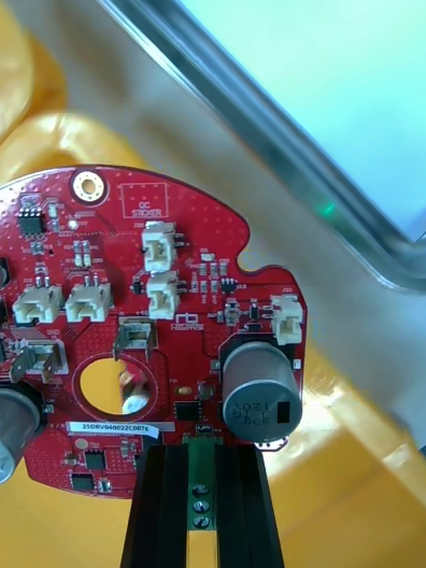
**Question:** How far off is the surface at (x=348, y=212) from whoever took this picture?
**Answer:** 8.7 inches

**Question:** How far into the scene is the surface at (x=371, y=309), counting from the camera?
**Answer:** 9.9 inches

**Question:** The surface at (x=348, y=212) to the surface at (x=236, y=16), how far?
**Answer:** 4.4 inches

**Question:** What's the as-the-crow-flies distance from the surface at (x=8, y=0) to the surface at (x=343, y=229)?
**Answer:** 7.8 inches

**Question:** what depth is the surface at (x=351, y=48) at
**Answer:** 7.9 inches

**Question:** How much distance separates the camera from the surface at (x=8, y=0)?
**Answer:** 7.5 inches

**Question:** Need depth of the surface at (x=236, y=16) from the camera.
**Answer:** 7.6 inches

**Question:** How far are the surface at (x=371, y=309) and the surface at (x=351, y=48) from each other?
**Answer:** 5.6 inches

